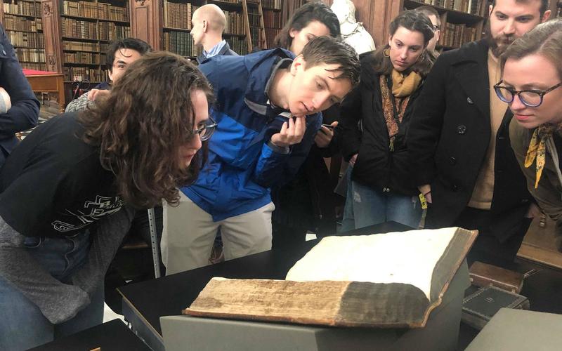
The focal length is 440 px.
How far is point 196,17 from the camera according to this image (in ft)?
9.41

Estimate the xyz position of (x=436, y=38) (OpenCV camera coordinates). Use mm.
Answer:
(837, -738, 2359)

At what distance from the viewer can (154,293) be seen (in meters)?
0.78

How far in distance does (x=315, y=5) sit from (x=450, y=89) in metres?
0.83

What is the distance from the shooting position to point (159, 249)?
210 centimetres

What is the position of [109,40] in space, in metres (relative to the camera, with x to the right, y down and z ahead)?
(-2.74, -2.16, 7.00)

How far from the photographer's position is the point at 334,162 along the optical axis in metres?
2.73

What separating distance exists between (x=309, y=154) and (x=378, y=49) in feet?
1.81

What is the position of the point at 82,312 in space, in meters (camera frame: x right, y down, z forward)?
(-0.52, 0.36, 1.14)

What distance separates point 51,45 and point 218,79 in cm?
661

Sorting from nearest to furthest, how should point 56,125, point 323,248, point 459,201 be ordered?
point 323,248
point 56,125
point 459,201

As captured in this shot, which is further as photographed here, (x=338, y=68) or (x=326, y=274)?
(x=338, y=68)

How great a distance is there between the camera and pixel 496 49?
4.96ft

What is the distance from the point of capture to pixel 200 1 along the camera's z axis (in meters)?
5.71

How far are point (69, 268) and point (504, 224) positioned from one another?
4.35 ft

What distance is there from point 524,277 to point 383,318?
662 mm

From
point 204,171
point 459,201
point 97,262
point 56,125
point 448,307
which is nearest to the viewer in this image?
point 448,307

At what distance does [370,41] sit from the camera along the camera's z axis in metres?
3.12

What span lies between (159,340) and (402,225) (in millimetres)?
745

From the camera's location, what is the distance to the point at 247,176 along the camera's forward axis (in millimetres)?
1480

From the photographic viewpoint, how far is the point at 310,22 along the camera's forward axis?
202cm

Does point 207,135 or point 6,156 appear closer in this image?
point 207,135
